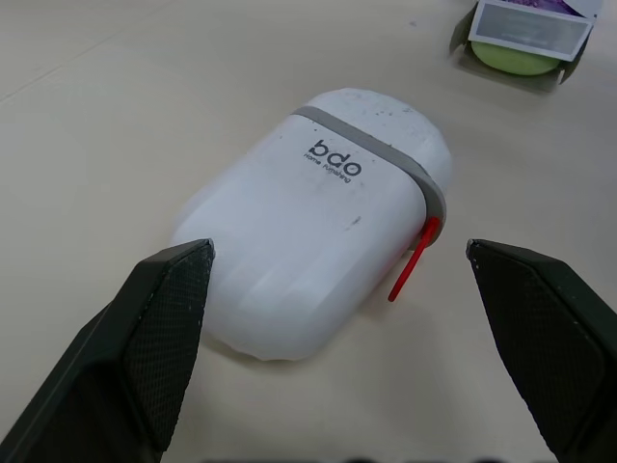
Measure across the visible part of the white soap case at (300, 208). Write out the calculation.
Physical size ≈ 6.1 cm
Edges: (247, 155), (376, 284)
Size in the image = √((376 - 247)² + (284 - 155)²) = 182 px
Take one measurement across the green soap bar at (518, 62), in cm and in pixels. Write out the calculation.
Physical size ≈ 4.4 cm
Edges: (474, 53), (551, 69)
Size in the image = √((551 - 474)² + (69 - 53)²) = 79 px
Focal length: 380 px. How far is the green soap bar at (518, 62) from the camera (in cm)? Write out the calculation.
Distance from the camera = focal length × physical size / size in the image = 380 × 4.4 / 79 = 21.2 cm
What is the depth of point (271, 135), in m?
0.136
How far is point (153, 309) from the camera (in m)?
0.066
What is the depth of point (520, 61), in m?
0.216
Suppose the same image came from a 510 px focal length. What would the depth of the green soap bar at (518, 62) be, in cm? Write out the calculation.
Distance from the camera = focal length × physical size / size in the image = 510 × 4.4 / 79 = 28.4 cm
